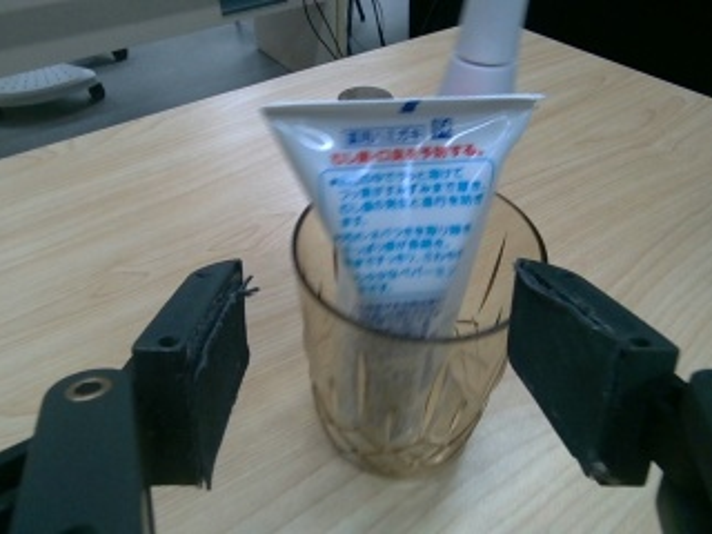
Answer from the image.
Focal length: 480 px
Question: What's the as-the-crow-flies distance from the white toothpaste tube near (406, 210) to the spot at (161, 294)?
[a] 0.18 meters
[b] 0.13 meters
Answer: a

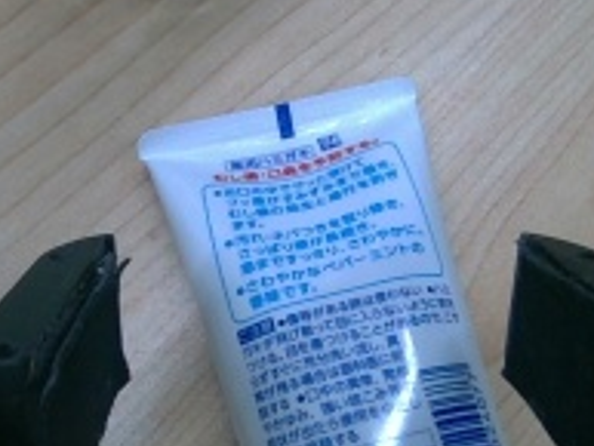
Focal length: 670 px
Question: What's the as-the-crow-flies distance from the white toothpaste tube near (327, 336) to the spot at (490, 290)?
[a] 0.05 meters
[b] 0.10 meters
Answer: a

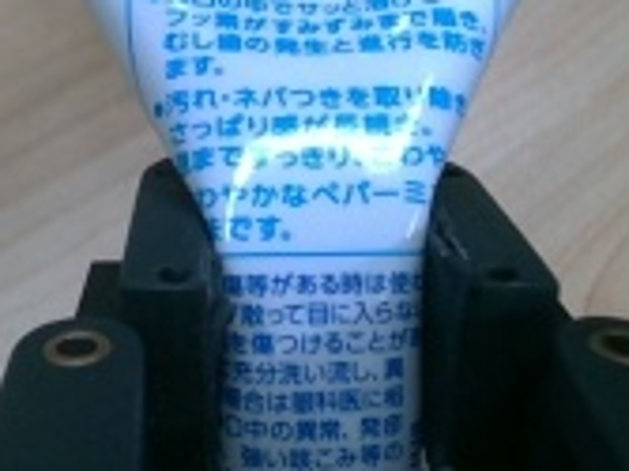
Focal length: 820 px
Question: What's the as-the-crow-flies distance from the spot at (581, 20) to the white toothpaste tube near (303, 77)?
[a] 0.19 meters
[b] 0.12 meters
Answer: a

